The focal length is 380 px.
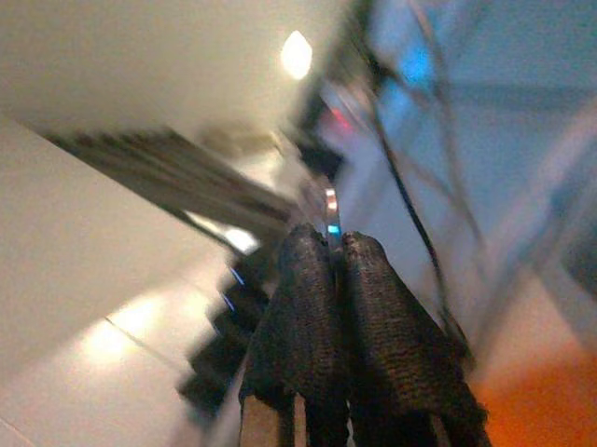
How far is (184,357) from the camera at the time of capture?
91.1 cm

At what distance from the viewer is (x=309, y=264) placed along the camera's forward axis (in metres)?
0.08

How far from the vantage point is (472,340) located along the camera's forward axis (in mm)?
427

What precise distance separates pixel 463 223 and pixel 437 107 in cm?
14.2

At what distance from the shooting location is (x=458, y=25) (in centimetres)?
39.4

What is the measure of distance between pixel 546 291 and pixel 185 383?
779 mm

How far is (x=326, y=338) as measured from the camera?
6.1cm

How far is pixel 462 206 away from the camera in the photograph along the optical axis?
0.44 metres

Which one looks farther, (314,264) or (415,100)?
(415,100)

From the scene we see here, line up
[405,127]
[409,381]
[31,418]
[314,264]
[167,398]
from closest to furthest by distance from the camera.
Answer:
[409,381]
[314,264]
[405,127]
[31,418]
[167,398]

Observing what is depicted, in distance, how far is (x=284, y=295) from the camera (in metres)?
0.07

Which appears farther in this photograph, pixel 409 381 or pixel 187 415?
pixel 187 415

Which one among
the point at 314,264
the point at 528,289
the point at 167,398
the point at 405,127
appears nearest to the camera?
the point at 314,264

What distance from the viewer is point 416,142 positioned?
440mm

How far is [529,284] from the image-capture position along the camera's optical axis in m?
0.38

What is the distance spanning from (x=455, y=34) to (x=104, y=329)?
0.94 meters

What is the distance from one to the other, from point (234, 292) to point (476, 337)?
1.697ft

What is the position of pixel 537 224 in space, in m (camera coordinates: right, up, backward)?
(0.263, 0.002, -0.409)

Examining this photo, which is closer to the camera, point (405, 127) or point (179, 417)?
point (405, 127)

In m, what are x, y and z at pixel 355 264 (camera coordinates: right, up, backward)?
(0.012, -0.008, -0.078)

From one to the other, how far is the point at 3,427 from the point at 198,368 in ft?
1.17

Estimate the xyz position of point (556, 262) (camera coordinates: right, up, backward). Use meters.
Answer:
(0.244, -0.034, -0.351)
